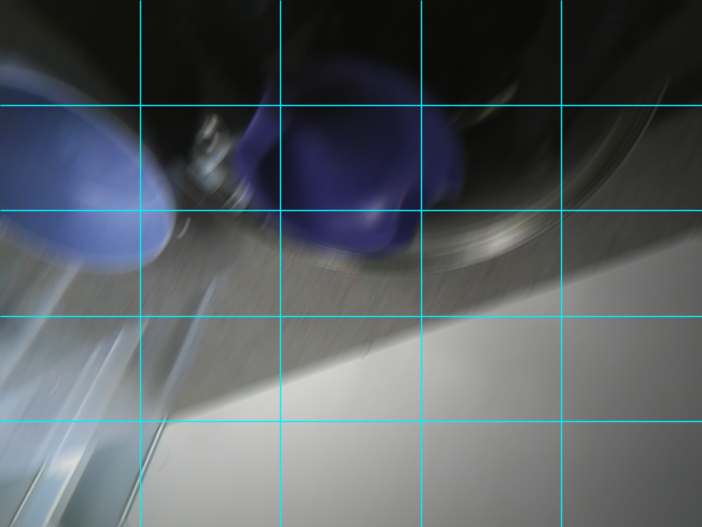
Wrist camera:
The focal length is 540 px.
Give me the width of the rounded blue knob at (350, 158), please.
approx. 5.3 centimetres
